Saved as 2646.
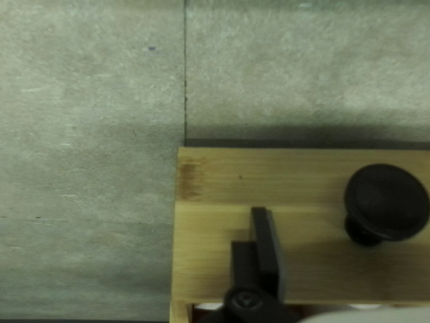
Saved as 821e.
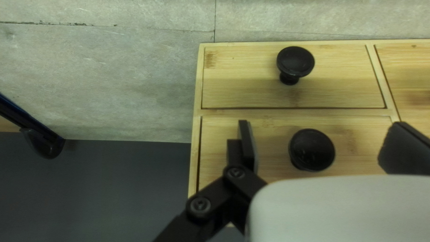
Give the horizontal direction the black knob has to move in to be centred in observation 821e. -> left
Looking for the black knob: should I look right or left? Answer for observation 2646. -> right
